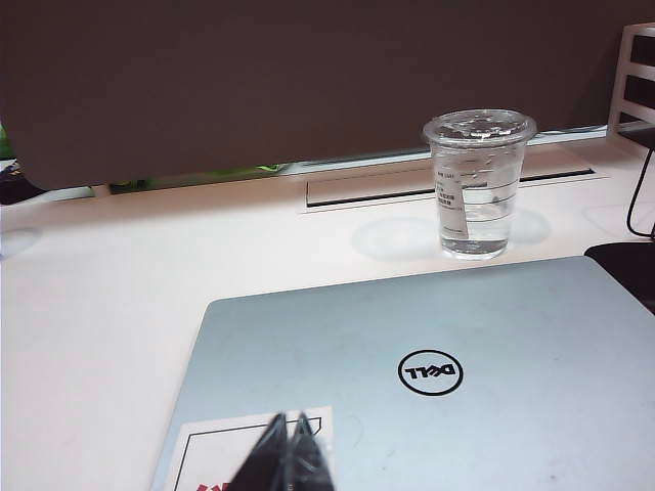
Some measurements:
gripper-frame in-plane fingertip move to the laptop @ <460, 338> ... 3.6 inches right and 5.0 inches down.
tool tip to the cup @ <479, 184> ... 13.4 inches.
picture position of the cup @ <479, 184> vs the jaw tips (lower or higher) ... Higher.
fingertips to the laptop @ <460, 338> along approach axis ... 7.2 inches.
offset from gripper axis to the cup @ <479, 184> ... 5.0 inches right and 2.6 inches down.
